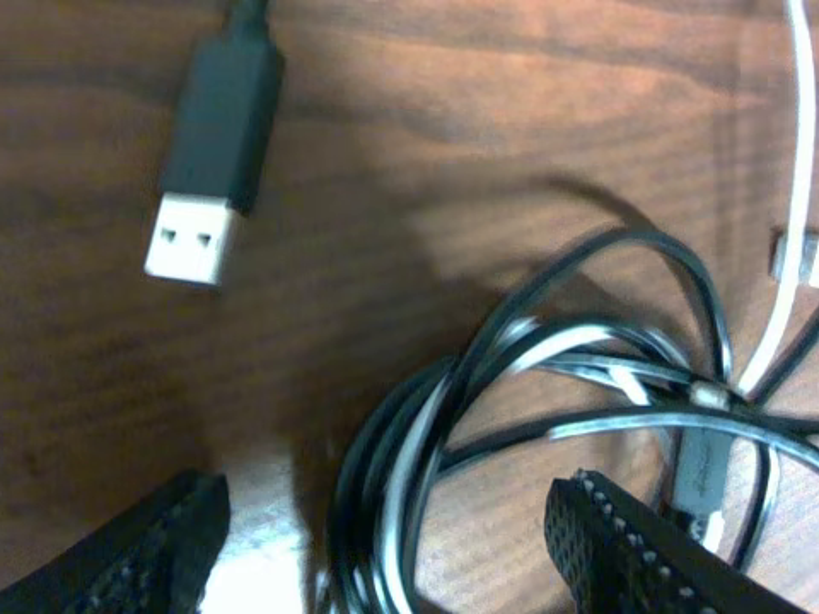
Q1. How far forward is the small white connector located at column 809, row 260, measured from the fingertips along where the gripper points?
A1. Close to 3.5 inches.

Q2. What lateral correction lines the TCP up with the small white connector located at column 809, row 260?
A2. Probably 5.1 inches right.

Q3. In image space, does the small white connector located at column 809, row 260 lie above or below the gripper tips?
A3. The small white connector located at column 809, row 260 appears above the gripper tips in the image.

